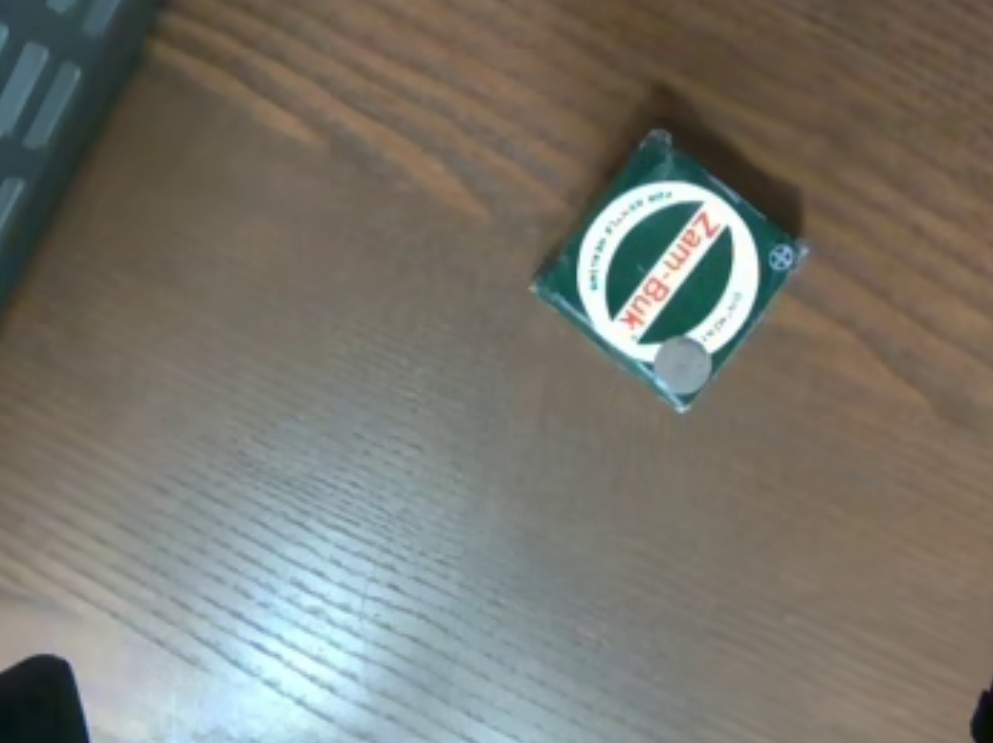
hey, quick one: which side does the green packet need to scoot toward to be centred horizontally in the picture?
left
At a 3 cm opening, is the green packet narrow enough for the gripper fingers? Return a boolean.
false
